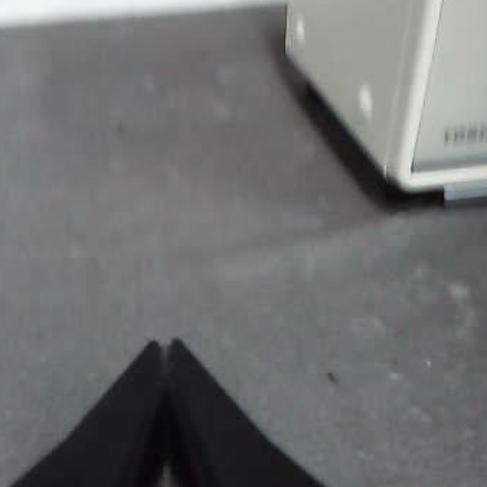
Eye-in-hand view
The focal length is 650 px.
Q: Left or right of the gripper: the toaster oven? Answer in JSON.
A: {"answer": "right"}
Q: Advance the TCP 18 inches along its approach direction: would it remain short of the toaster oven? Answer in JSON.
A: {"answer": false}
